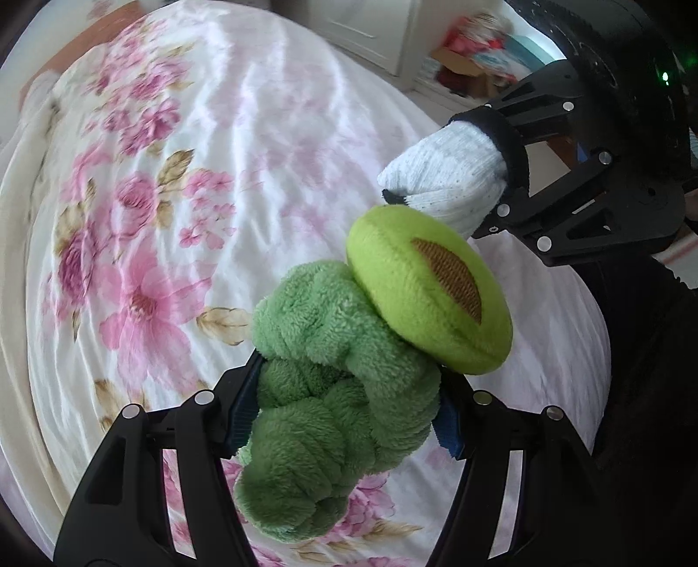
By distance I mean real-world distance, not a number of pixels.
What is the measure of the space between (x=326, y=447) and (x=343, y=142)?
8.23 inches

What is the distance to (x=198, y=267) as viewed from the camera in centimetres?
17.1

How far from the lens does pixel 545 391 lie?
15.4 centimetres

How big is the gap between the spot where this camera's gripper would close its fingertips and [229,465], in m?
0.12

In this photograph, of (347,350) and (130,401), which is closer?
(347,350)

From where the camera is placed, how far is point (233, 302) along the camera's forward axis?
167 millimetres

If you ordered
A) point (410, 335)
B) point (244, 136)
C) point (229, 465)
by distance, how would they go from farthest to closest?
point (244, 136), point (229, 465), point (410, 335)

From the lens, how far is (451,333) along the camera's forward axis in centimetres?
6.6

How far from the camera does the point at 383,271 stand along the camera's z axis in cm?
7.3

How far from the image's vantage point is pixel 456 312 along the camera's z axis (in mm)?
66

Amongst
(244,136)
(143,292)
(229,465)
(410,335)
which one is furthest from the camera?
(244,136)

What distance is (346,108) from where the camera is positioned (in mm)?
213

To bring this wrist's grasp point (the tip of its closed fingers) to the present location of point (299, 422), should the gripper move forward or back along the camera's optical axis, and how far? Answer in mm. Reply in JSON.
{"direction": "back", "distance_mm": 54}

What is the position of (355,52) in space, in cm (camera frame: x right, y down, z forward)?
(6.1, -101.9, 89.3)

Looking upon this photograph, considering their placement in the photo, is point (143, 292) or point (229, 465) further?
point (143, 292)

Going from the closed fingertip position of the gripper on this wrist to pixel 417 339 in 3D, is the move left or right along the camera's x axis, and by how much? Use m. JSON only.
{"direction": "right", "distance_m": 0.021}

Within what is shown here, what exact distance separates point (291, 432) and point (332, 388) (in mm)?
21

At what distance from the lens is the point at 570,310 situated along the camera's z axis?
0.18 metres

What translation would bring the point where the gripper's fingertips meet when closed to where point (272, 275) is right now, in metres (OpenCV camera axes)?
(-0.045, -0.037, 0.041)

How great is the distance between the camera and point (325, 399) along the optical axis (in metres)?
0.09

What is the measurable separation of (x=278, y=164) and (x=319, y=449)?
190mm

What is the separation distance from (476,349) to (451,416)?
2.6 centimetres

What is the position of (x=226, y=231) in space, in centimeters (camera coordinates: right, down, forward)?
(-8.2, -3.3, 17.7)

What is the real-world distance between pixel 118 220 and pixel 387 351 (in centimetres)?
25.4

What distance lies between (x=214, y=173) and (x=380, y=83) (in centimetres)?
20.5

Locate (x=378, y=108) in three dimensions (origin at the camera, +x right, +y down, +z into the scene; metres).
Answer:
(0.035, -0.161, 0.217)
